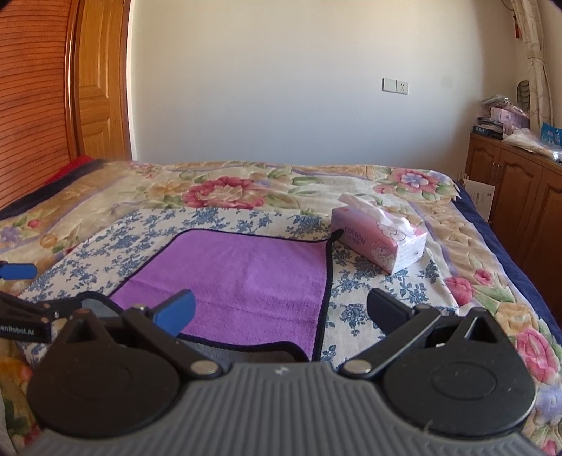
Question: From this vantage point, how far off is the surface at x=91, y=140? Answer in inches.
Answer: From the viewpoint of this photo, the surface at x=91, y=140 is 53.4 in away.

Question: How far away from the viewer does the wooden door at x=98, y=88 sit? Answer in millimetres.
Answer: Along the camera's viewing axis, the wooden door at x=98, y=88 is 1283 mm out.

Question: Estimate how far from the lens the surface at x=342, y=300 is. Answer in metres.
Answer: The surface at x=342, y=300 lies at roughly 0.330 m from the camera.

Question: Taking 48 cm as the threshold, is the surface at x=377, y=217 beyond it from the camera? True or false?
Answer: False

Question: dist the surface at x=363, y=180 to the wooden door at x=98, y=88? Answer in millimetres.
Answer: A straight line from the surface at x=363, y=180 to the wooden door at x=98, y=88 would be 1825 mm long.

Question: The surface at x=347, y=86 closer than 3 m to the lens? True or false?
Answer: True

